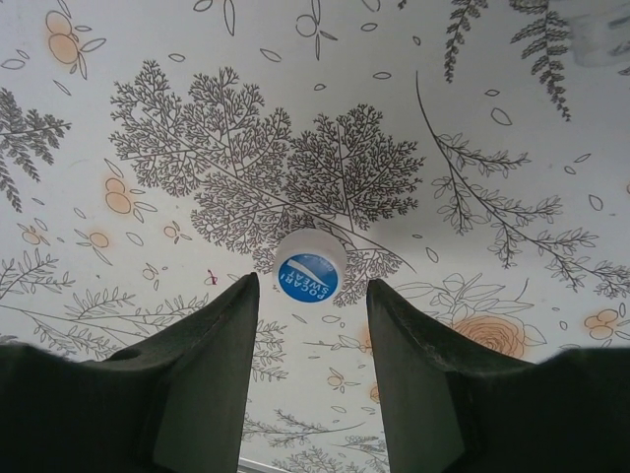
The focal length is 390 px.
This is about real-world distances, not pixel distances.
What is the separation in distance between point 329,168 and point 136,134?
0.08m

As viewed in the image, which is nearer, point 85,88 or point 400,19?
point 400,19

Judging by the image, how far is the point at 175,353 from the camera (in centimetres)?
7.5

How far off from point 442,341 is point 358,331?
0.11m

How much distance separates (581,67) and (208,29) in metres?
0.12

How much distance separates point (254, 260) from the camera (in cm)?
17.3

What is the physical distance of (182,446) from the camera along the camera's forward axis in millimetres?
69

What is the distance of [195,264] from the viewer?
0.18 metres

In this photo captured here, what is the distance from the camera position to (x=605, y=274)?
0.524ft

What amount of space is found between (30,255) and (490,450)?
0.690 ft

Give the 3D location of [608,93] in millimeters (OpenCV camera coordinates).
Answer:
(96, -47, 126)

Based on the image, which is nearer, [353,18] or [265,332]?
[353,18]

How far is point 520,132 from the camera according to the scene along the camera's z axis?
0.443 feet

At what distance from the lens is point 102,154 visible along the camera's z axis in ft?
0.51

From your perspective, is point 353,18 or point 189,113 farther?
point 189,113

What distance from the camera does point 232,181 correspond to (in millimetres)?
155

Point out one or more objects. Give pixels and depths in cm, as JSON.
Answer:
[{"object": "counter", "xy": [148, 118], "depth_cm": 14.5}]

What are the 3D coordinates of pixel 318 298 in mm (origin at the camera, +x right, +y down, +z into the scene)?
(1, 25, 153)
